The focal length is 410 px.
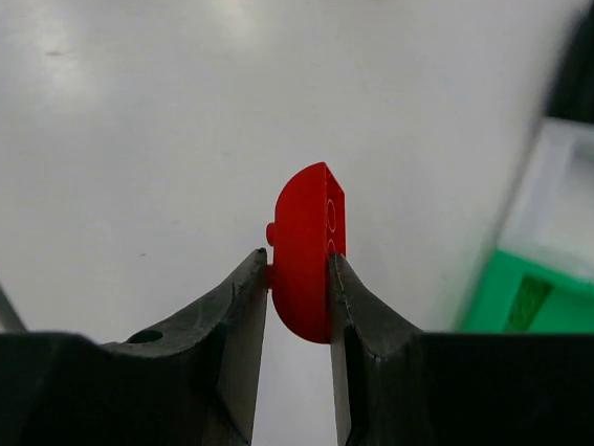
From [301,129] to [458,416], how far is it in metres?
0.318

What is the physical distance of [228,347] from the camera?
8.3 cm

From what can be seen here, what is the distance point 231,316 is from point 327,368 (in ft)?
1.070

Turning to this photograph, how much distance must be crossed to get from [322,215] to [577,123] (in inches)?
12.55

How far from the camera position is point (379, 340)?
72 millimetres

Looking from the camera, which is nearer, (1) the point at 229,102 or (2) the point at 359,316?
(2) the point at 359,316

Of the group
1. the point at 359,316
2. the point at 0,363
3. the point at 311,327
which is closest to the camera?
the point at 0,363

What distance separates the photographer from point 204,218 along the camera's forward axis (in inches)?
13.24

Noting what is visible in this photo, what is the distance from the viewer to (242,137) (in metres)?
0.327

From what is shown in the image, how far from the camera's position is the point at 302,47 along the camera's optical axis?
31.9 centimetres

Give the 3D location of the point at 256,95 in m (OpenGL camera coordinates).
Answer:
(-0.032, 0.100, -0.321)

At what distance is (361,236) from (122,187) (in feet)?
0.661

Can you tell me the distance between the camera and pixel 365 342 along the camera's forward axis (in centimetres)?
7.0

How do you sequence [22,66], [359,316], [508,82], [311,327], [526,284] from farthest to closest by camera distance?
[526,284] > [508,82] > [22,66] > [311,327] > [359,316]

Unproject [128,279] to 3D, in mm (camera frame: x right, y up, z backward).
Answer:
(-135, -45, -336)

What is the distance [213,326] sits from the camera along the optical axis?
0.271ft

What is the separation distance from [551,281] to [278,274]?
30.2 cm

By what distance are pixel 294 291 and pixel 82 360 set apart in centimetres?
9.9

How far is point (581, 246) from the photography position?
1.364 ft

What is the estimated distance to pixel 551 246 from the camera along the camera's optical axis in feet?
1.339

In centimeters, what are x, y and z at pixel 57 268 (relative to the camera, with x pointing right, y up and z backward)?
(-18.5, -3.5, -32.4)

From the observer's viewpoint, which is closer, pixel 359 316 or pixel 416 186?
pixel 359 316
